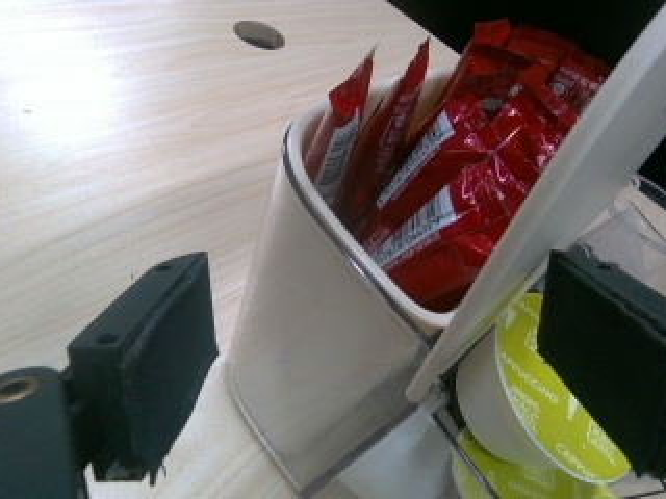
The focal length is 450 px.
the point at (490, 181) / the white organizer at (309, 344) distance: 6.9 cm.
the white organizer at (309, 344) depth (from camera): 13.6 cm.
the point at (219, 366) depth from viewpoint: 21.6 cm.
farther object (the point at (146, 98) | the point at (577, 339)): The point at (146, 98).
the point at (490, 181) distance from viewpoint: 11.0 cm.
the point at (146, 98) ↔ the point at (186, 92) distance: 3.0 cm.
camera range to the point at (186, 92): 33.8 cm.
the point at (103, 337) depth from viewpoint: 6.5 cm.
